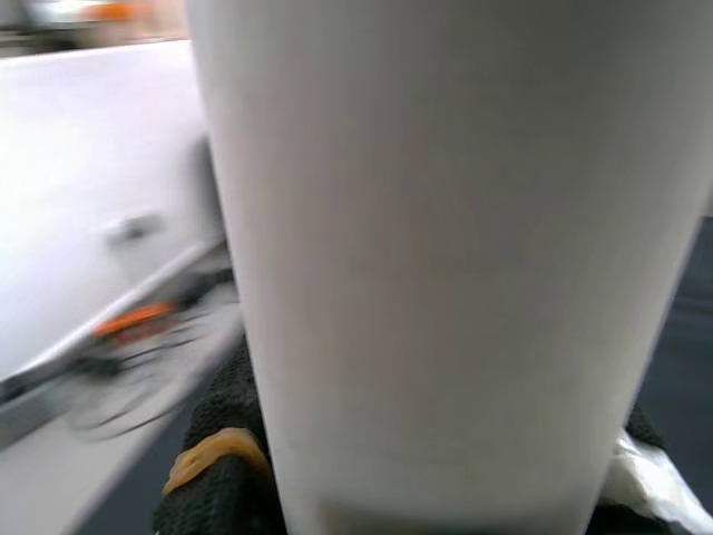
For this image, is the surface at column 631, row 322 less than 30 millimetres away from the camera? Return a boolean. false
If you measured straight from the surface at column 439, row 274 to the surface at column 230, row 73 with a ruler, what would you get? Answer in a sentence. The 3D distance between the surface at column 439, row 274 and the surface at column 230, row 73 comes to 30 millimetres.
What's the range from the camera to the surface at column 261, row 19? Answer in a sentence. The surface at column 261, row 19 appears at a camera distance of 42 millimetres.
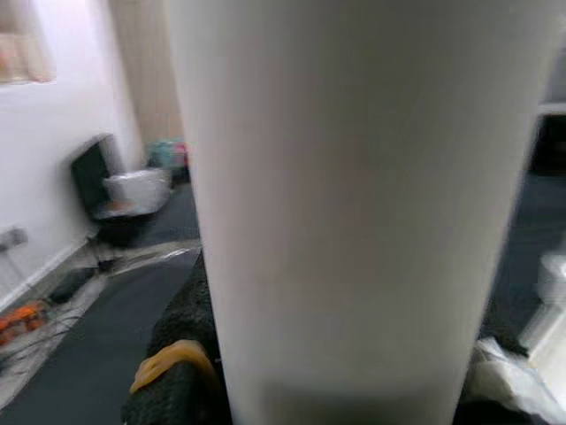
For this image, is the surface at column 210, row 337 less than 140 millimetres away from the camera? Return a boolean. true
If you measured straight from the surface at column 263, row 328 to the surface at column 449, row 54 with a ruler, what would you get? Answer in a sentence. The 3D distance between the surface at column 263, row 328 and the surface at column 449, row 54 comes to 48 millimetres.
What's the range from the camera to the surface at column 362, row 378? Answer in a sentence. The surface at column 362, row 378 appears at a camera distance of 61 millimetres.
